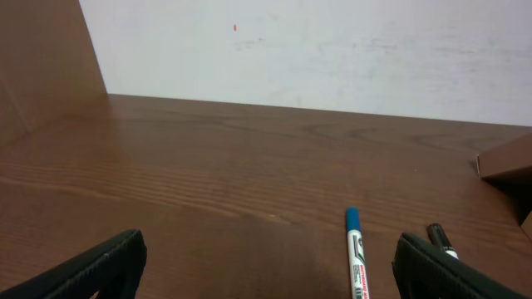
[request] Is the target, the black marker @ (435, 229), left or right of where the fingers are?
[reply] Right
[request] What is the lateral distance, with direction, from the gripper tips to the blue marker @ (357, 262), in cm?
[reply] Right: 8.8 cm
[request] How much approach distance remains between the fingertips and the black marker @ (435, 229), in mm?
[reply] ~163 mm
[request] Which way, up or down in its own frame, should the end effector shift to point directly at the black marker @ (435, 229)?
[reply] Down
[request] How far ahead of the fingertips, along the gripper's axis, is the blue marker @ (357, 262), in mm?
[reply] ~117 mm
